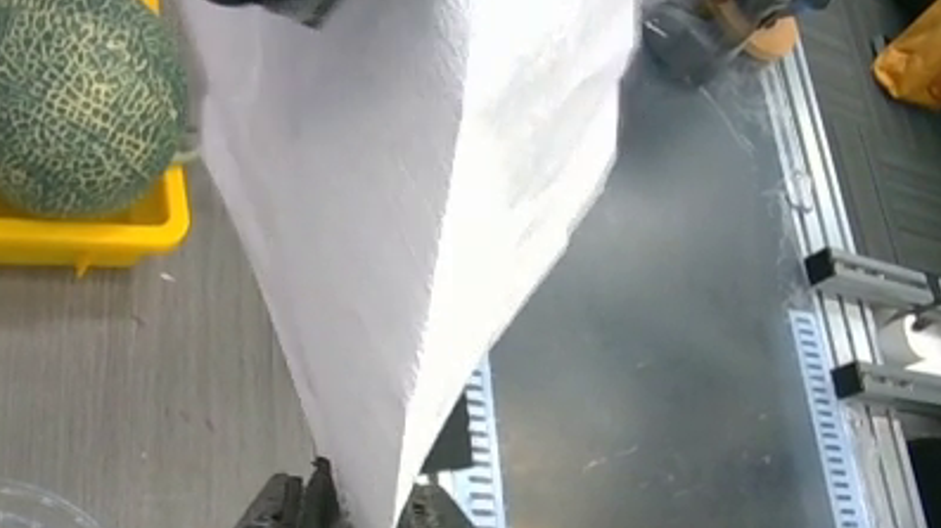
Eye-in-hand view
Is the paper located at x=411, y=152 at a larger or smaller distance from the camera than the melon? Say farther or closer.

closer

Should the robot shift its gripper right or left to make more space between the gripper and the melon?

right

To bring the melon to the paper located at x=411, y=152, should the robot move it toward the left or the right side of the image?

right

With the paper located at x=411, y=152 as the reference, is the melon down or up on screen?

up

